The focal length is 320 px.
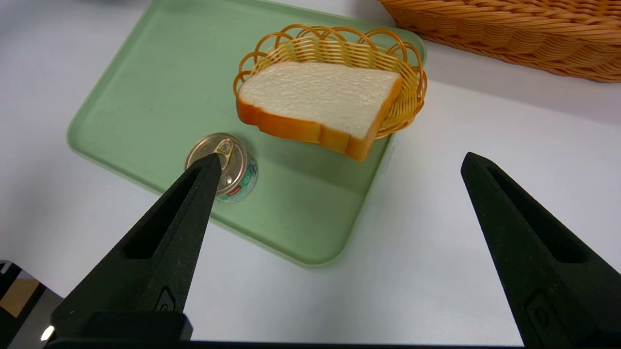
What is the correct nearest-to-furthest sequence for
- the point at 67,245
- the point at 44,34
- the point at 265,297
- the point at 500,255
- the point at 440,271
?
1. the point at 500,255
2. the point at 440,271
3. the point at 265,297
4. the point at 67,245
5. the point at 44,34

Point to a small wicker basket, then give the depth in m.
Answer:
(330,51), 0.318 m

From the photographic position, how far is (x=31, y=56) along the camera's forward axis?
472 mm

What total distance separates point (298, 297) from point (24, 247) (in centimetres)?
33.5

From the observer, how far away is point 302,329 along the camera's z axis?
27.7 cm

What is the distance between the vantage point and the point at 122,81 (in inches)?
16.33

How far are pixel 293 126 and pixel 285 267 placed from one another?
135 mm

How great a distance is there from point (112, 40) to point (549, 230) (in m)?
0.55

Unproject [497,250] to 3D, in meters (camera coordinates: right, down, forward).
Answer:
(0.055, 0.022, 0.093)

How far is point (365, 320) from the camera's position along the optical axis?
269mm

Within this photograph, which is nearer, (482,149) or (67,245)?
(482,149)

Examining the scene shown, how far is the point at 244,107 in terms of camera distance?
26.6cm

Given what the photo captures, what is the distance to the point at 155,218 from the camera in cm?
8.5

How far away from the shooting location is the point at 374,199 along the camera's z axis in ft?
0.98

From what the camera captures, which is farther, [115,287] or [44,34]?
[44,34]

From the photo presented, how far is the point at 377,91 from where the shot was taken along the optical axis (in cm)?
26.8

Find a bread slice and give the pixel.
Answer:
(315, 99)

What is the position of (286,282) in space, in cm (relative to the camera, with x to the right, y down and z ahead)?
(-2.4, 9.9, 29.2)

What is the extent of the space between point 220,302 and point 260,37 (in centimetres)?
30.8
